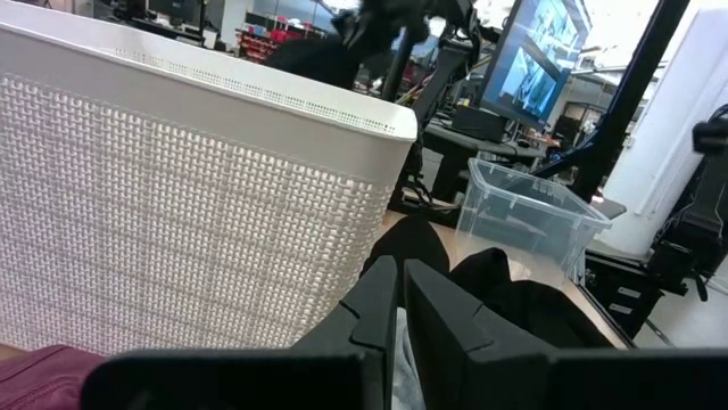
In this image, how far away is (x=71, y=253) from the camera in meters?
0.214

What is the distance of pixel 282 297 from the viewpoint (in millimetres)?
209

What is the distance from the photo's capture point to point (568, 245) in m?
0.558

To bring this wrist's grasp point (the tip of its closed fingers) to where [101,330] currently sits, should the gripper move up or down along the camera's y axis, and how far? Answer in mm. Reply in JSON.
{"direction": "down", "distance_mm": 61}

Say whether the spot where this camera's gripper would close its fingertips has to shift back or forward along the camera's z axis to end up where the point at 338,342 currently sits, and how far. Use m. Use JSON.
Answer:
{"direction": "back", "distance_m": 0.049}

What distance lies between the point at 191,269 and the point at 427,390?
170 millimetres

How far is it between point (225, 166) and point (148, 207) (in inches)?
2.12

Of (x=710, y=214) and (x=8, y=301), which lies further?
(x=710, y=214)

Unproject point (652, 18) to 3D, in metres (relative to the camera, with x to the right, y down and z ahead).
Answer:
(0.464, -0.308, 0.592)

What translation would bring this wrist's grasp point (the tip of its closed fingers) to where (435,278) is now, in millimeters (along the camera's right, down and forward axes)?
(6, -2, -20)

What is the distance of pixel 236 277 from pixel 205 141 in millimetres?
78

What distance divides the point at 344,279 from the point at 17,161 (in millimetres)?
184

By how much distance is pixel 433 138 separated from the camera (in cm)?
113.9

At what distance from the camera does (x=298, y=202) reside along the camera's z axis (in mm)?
184

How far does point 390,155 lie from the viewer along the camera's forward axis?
172 mm

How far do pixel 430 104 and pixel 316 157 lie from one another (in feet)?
1.860

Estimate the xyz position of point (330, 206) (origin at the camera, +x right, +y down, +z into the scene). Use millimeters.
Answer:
(-18, -1, 182)

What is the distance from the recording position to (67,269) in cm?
21.9

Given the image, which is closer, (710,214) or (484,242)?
(484,242)

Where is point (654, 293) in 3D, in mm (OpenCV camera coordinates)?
(801, 237, 1016)

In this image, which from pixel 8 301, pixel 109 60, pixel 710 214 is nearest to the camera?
pixel 109 60

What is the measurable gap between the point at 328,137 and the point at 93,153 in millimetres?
124

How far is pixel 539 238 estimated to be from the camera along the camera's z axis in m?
0.566

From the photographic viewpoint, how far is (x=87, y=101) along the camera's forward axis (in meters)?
0.175

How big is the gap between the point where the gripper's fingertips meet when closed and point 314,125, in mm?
87

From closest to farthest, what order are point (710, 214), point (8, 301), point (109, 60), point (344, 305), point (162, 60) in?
point (344, 305)
point (109, 60)
point (8, 301)
point (162, 60)
point (710, 214)

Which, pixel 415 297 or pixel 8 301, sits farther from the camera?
pixel 8 301
